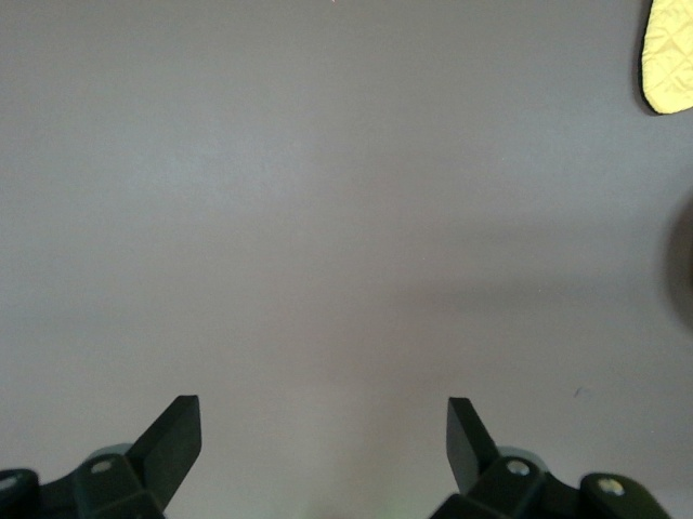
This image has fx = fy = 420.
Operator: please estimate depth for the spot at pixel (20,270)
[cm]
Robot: Maybe 64.1cm.
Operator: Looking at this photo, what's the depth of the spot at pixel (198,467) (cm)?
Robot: 69.2cm.
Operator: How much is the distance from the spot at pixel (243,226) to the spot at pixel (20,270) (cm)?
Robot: Roughly 35.8cm.
